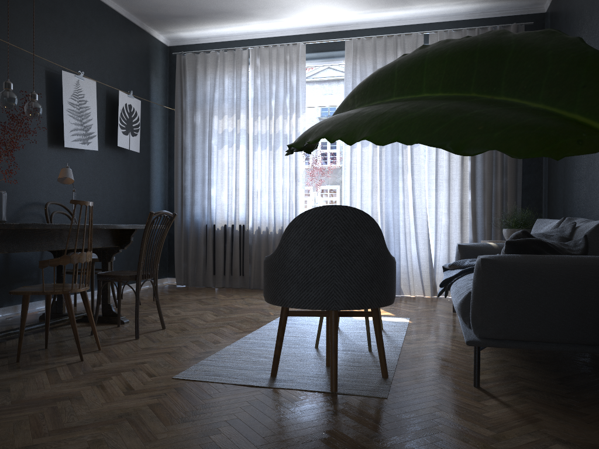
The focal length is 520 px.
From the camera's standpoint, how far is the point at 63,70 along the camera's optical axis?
4630 millimetres

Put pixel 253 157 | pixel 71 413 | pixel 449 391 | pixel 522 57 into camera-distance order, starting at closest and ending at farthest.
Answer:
pixel 522 57 → pixel 71 413 → pixel 449 391 → pixel 253 157

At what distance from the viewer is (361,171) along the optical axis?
5.64 m

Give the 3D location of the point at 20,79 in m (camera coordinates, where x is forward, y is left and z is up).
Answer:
(4.16, 2.23, 1.23)

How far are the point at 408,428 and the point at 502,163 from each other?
4.02m

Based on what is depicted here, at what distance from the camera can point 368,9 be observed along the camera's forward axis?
213 inches

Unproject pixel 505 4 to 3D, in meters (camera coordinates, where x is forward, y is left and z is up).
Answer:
(5.28, -2.10, 2.32)

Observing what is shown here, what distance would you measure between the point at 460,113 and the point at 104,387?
93.1 inches

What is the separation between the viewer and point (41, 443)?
1694mm

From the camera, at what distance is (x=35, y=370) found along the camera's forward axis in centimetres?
255

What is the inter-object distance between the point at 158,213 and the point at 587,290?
244 cm

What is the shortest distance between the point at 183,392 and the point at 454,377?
127 cm

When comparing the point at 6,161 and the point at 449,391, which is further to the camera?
the point at 6,161

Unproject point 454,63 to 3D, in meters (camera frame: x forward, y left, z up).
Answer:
(0.29, -0.09, 0.09)

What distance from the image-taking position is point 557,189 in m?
4.75

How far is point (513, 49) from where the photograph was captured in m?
0.27

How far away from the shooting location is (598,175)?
140 inches

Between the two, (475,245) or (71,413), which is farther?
(475,245)

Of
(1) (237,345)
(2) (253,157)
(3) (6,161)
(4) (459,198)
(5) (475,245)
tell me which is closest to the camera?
(1) (237,345)

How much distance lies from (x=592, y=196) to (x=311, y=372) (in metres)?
2.50

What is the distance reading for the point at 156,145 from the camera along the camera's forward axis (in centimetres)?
618

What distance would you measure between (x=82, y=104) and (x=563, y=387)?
4.39 metres

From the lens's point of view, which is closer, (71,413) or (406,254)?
(71,413)
